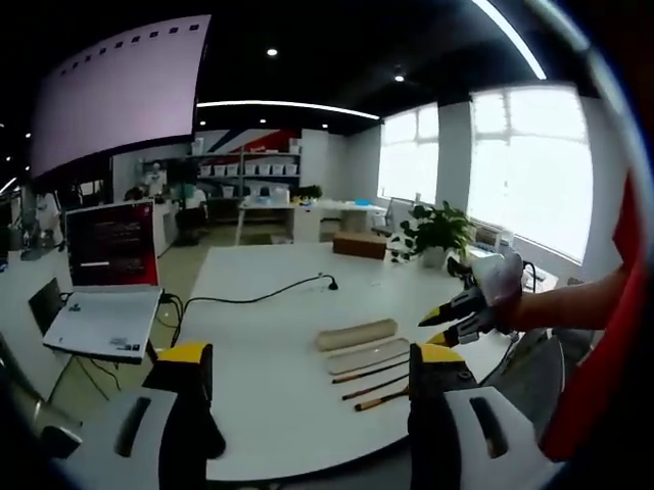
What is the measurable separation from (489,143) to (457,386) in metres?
3.241

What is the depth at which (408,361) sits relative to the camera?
0.455 m

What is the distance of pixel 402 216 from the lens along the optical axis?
11.543 feet

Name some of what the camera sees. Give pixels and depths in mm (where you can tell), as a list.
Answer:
- case tray (356, 334): 545 mm
- laptop (102, 322)
- potted plant (439, 230): 1012 mm

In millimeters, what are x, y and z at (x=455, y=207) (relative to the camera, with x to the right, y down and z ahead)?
(1937, -586, 2642)

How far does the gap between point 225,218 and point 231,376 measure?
5458 millimetres

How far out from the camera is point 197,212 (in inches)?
149.36

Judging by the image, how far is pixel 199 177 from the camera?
4.826 m

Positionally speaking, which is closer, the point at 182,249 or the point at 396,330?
the point at 396,330

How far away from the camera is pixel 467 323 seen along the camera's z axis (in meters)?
0.257

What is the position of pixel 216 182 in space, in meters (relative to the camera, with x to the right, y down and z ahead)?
(-2.720, -1.722, 4.978)

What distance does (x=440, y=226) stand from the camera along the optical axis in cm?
100.9

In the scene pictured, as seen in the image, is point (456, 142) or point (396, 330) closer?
point (396, 330)

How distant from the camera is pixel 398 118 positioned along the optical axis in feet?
12.512

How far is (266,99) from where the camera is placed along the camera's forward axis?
3569 millimetres

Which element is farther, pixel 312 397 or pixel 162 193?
pixel 162 193

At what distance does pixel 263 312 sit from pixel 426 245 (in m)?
0.877

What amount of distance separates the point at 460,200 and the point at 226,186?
5160 mm
